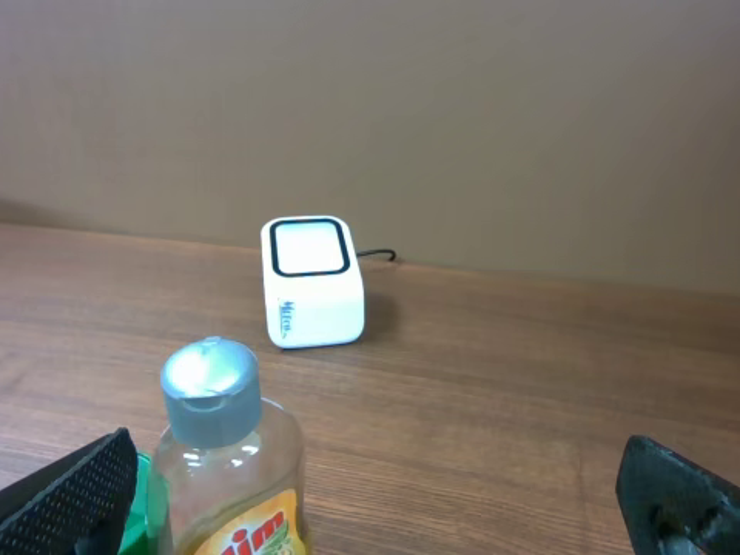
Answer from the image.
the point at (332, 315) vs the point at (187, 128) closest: point at (332, 315)
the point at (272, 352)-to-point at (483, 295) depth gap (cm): 10.9
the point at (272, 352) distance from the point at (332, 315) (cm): 6.6
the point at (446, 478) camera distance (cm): 33.2
